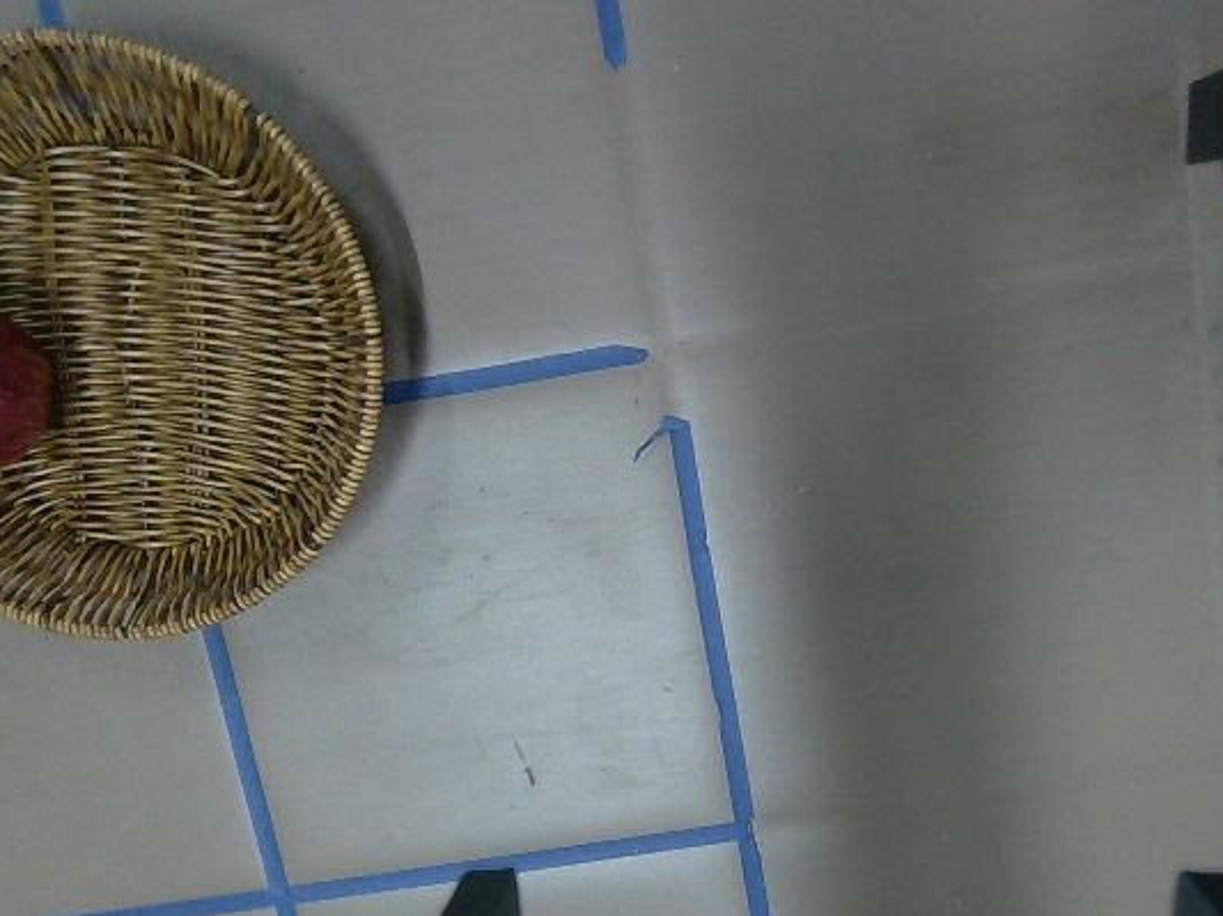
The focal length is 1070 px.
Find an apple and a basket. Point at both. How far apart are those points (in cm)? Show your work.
Apple: at (24, 368), depth ≈ 44.5 cm
Basket: at (182, 265), depth ≈ 46.6 cm
Gap across the image ≈ 7.4 cm
Depth gap = 46.6 - 44.5 = 2.1 cm
Straight-line distance = √(gap across the image² + depth gap²) = √(7.4² + 2.1²) = 7.7 cm
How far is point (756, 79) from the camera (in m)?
0.453
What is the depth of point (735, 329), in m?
0.477
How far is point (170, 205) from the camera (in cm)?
46.1
